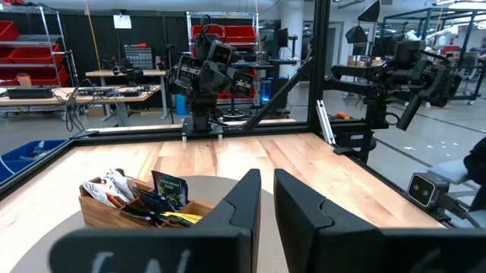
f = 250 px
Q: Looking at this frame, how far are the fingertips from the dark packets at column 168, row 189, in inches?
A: 10.9
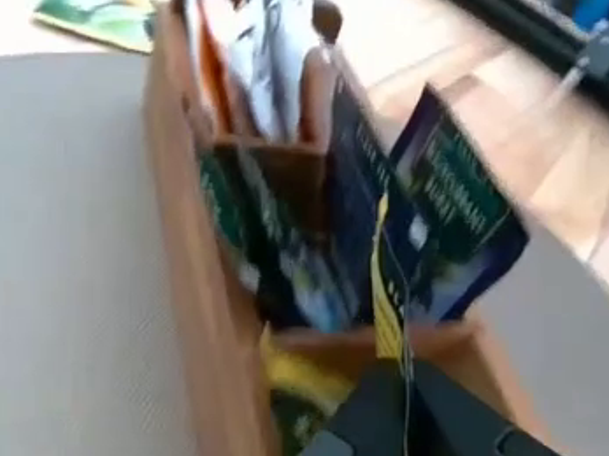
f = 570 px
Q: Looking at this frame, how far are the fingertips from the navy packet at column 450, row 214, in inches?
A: 2.9
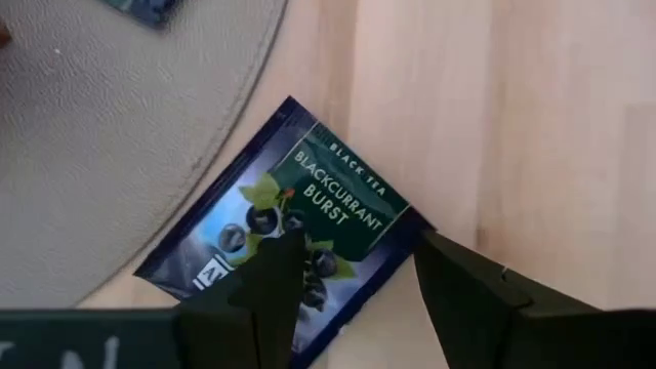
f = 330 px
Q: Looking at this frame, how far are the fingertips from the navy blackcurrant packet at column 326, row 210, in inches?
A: 0.6
